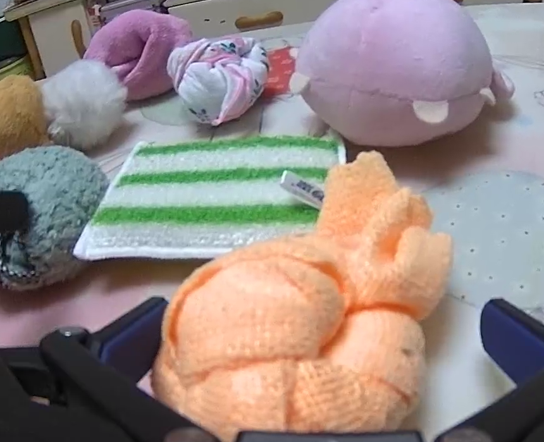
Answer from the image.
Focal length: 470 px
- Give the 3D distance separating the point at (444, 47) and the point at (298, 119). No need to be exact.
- ~5 in
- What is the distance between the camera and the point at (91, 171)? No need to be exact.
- 9 in.
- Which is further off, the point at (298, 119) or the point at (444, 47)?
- Probably the point at (298, 119).
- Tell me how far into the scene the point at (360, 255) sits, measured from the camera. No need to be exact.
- The depth is 5 in.
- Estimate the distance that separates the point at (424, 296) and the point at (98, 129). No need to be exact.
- Somewhere around 10 in.
